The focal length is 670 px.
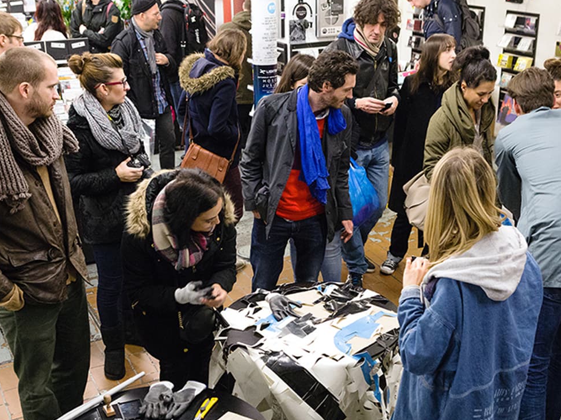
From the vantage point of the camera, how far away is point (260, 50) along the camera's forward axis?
5546 mm

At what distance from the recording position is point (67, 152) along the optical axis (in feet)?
9.61

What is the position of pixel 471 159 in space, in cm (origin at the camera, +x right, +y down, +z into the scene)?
(60, -16, 209)

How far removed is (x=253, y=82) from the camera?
5.92 meters

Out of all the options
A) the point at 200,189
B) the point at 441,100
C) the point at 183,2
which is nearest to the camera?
the point at 200,189

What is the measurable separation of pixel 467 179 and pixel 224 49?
278cm

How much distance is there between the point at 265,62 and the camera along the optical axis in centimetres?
556

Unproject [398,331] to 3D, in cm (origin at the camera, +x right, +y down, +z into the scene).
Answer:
(48, 50, 274)

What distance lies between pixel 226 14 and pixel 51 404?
6.86 meters

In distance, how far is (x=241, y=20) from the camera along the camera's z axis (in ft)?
21.1

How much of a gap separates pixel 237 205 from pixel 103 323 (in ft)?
5.64

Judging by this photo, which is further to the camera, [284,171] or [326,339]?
[284,171]

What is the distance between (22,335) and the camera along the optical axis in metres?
2.72

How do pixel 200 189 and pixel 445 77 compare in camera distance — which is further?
pixel 445 77

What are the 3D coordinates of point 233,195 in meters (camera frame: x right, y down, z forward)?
(-0.36, -0.11, 5.09)

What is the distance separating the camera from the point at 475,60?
12.1 feet

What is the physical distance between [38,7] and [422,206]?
4.71 metres

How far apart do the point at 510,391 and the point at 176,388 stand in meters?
1.38

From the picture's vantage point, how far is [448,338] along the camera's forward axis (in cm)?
202

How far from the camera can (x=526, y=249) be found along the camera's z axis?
212cm

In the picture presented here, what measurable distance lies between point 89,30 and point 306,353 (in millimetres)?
5935

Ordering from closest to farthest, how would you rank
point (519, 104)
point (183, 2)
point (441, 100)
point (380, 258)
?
1. point (519, 104)
2. point (441, 100)
3. point (380, 258)
4. point (183, 2)
